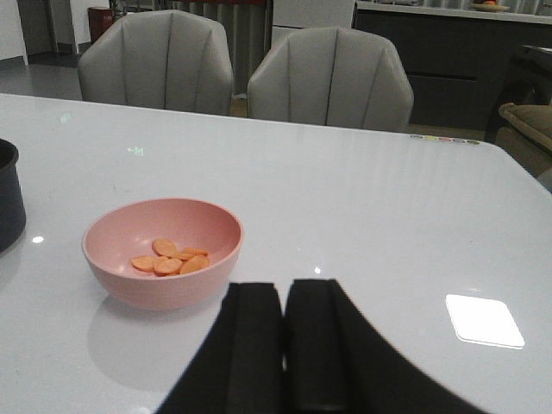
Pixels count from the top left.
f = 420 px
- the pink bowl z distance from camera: 0.399 m.
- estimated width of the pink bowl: 0.118 m.
